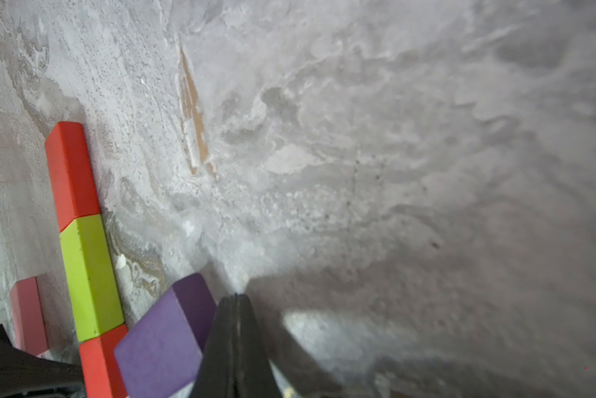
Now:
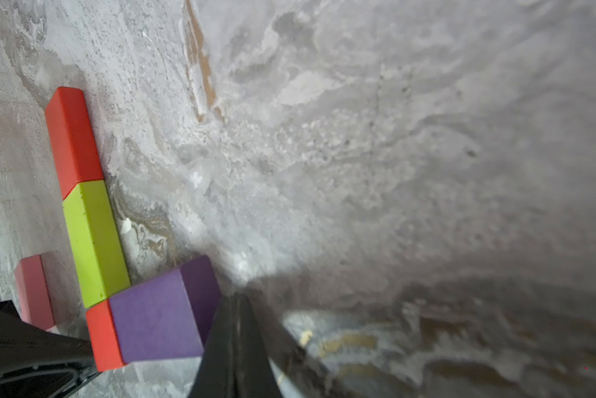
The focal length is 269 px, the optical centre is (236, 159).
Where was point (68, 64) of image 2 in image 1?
[69, 96]
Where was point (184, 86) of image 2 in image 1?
[179, 137]
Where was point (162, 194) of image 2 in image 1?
[156, 236]
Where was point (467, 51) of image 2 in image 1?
[431, 151]
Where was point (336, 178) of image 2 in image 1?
[316, 248]
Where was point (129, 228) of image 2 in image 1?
[123, 264]
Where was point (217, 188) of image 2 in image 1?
[208, 239]
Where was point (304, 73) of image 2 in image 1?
[288, 145]
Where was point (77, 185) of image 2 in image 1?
[74, 220]
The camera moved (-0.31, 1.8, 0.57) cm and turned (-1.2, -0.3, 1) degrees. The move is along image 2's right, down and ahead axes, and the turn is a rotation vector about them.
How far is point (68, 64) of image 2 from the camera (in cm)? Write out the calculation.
In image 1: (69, 96)
Lens distortion: small, but non-square pixels can throw off triangulation
Depth ≈ 19.1 cm
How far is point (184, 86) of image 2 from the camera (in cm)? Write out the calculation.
In image 1: (179, 137)
Lens distortion: small
With the camera's turn undone = (179, 137) rotated by (1.2, 0.3, -1) degrees = (180, 132)
Disparity in y = 132 - 86 = 46 px
Pixels from centre = 132 - 159 = -27 px
Depth = (focal length × move down - pixels from centre × move ahead) / disparity = (269 × 1.8 - (-27) × 0.57) / 46 = (484.2 - (-15.39)) / 46 = 499.59 / 46 = 10.9 cm
